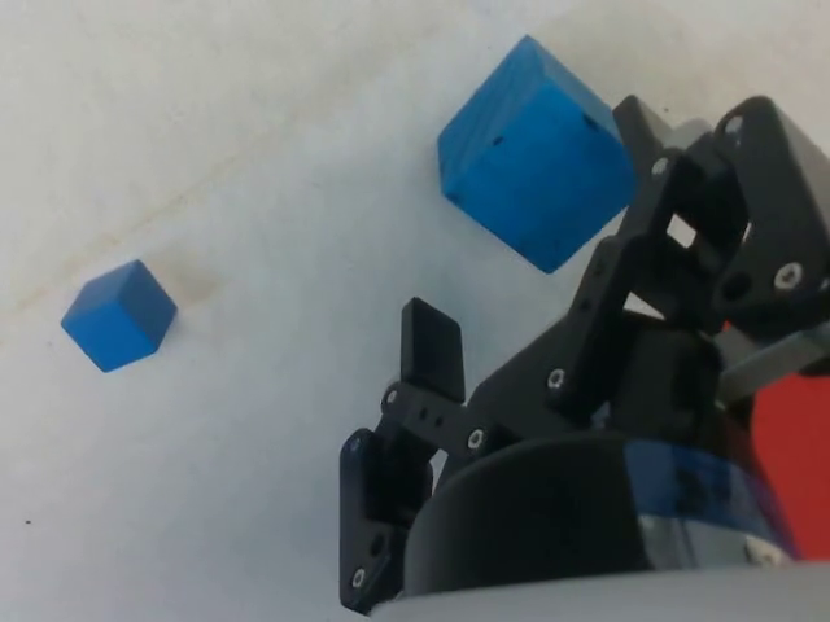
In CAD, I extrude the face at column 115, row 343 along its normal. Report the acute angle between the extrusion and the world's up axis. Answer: 1°
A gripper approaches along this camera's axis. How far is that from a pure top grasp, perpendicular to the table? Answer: 34°
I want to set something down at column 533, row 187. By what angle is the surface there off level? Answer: 5°
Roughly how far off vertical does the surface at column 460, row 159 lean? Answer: 0°
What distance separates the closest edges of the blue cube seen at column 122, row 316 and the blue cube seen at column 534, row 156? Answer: 0.13 m
